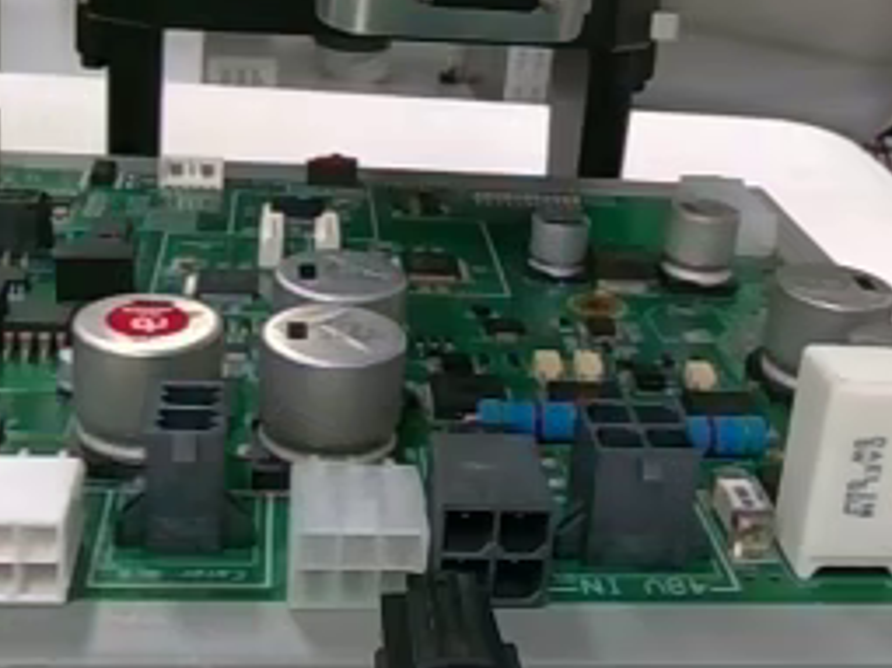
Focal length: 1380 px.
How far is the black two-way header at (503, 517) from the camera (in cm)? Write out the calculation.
Actual size ≈ 1.3 cm
Edge pixels: (432, 517), (550, 517)
Size in the image = 550 - 432 = 118 px
Distance from the camera = focal length × actual size / size in the image = 1380 × 1.3 / 118 = 15.2 cm
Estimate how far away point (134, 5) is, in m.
0.26
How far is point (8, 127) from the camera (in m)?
0.74
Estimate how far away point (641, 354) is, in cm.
20.9
